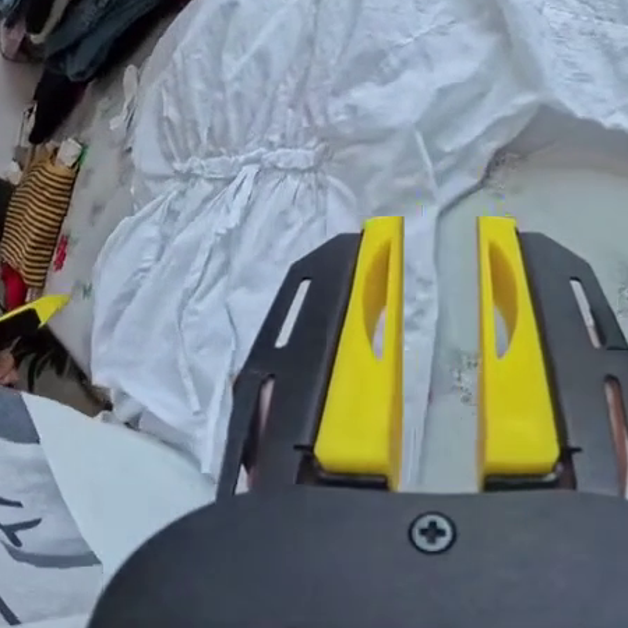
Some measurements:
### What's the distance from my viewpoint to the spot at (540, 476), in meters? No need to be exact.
0.06 meters

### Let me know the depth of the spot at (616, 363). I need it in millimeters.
62 millimeters

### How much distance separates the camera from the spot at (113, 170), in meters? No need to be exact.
0.61 meters

